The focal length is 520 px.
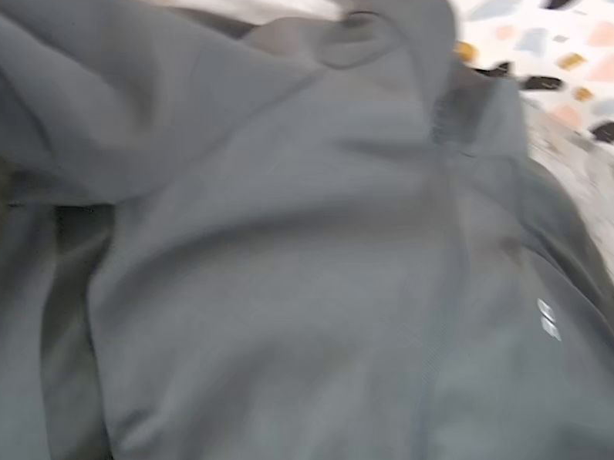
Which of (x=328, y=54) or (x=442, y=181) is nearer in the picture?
(x=328, y=54)

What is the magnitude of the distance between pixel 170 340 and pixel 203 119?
0.086 metres

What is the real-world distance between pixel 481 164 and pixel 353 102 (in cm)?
15.2

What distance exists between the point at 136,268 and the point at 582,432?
1.013ft

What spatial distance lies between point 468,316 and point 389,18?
178 mm

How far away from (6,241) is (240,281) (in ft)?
0.329

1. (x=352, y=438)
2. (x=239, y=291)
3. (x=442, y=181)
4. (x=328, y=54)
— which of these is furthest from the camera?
(x=442, y=181)

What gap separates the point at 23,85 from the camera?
14.2cm

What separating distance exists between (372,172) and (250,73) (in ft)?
0.350

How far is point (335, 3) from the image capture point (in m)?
0.362

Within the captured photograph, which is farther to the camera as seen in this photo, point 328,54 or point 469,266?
point 469,266

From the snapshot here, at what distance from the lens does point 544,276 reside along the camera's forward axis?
1.234 feet

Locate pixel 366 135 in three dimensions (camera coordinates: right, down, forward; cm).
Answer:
(3.1, -5.0, 30.0)

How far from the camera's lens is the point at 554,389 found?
359mm

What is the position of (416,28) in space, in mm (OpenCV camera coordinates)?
(67, -120, 341)

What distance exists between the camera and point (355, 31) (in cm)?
31.7

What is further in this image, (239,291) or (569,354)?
(569,354)

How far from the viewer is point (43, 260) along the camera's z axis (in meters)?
0.182

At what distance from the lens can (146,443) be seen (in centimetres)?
19.4

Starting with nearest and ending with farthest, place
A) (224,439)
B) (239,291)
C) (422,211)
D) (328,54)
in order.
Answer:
(224,439)
(239,291)
(328,54)
(422,211)

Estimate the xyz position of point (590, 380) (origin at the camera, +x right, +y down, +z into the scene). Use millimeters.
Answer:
(183, 92, 372)

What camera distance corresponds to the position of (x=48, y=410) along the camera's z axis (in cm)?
17.5

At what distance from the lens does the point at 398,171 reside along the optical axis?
31.9 centimetres
